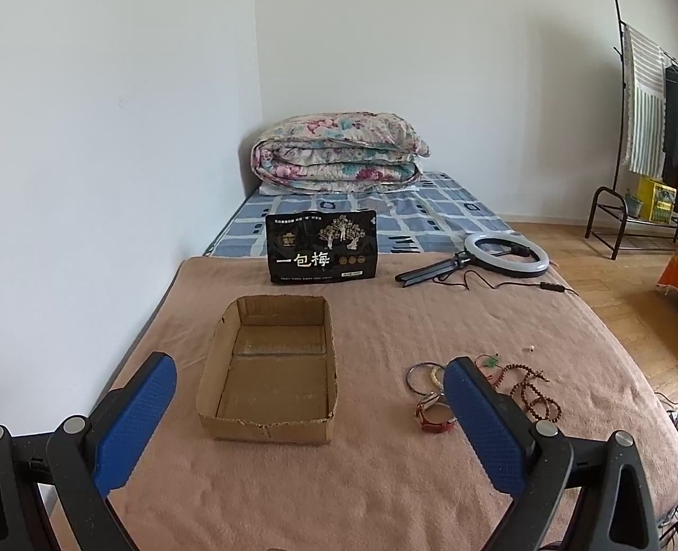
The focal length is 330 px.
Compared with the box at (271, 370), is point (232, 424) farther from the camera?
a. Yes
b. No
b
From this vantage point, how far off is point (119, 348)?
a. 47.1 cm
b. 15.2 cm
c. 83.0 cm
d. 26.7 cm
a
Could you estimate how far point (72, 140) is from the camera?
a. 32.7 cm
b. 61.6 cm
a
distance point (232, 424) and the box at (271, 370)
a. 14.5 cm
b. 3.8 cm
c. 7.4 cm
a
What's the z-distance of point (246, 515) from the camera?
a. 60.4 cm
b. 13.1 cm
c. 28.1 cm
c
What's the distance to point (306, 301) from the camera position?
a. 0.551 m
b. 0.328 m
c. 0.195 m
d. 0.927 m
a
